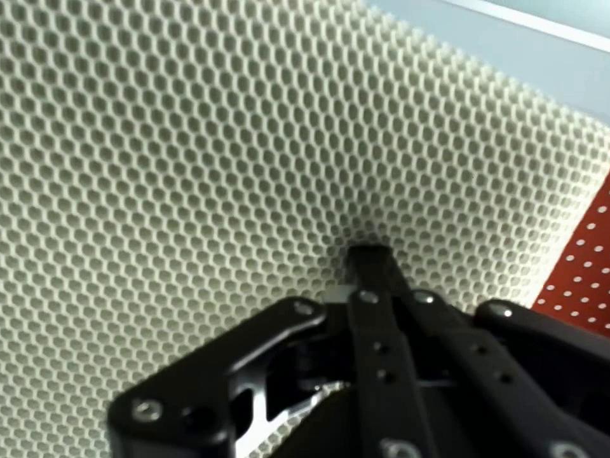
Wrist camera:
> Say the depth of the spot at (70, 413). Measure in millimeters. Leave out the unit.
173
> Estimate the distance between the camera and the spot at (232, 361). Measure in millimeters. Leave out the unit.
98
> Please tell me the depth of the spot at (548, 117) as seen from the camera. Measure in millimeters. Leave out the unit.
163
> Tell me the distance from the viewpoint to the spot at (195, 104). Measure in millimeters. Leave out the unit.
140
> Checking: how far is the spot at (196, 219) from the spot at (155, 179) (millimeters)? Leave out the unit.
19
